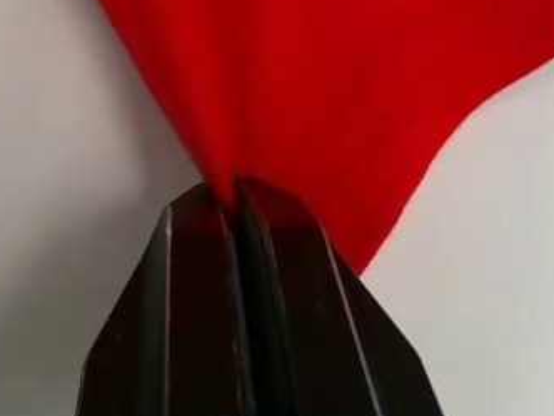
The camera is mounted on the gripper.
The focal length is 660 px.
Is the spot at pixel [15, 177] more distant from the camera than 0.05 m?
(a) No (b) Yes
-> (b)
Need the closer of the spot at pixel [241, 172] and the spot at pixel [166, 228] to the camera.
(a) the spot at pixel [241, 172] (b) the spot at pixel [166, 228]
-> (b)
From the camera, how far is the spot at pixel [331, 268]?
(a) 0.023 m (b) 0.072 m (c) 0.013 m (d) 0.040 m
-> (b)
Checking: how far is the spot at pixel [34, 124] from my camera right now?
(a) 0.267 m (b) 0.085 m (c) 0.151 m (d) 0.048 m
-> (b)
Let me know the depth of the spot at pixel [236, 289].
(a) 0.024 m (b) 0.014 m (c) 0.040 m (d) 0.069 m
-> (d)
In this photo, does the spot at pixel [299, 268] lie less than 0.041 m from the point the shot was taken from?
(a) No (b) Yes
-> (a)
